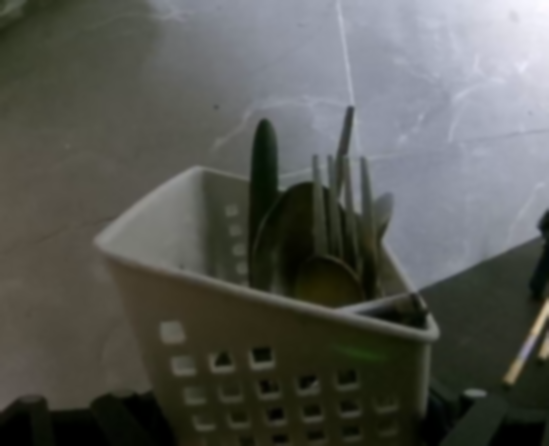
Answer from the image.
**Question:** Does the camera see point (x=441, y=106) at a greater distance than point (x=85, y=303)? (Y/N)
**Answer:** Y

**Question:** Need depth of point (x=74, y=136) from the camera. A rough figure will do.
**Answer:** 27 cm, roughly.

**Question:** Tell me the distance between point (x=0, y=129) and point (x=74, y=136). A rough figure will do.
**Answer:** Roughly 6 cm.

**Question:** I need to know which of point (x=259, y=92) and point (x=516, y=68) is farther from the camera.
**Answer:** I'd go with point (x=516, y=68).

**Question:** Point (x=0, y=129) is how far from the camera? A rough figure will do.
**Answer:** I'd say 25 cm.

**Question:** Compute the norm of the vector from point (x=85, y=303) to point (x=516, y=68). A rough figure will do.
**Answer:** Straight line: 49 cm.

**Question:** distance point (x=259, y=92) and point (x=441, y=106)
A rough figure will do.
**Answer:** Somewhere around 18 cm.

